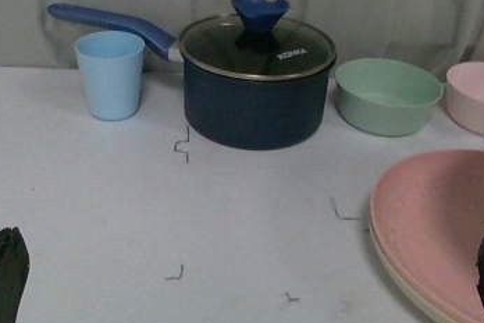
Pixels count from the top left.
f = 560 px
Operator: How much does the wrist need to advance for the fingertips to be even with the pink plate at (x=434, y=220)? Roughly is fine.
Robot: Around 29 cm forward.
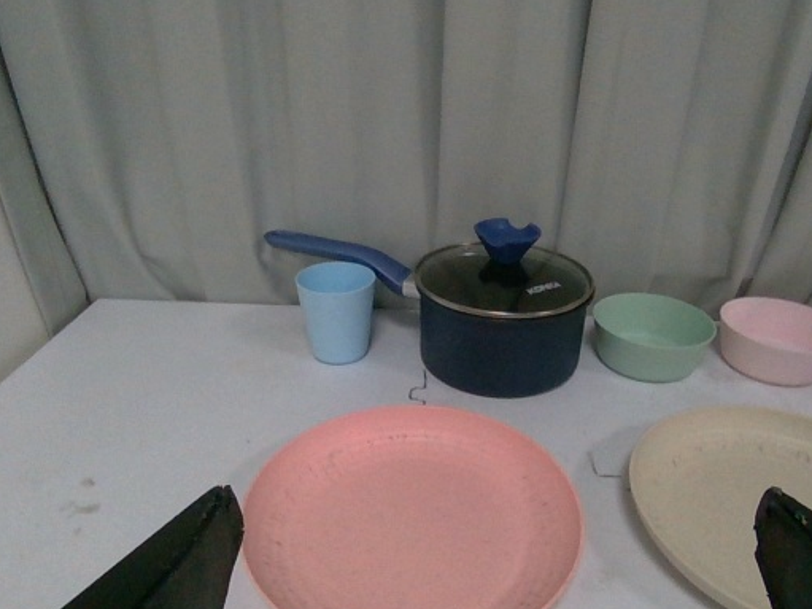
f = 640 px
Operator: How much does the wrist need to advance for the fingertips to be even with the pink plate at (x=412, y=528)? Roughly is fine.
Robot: Around 25 cm forward.
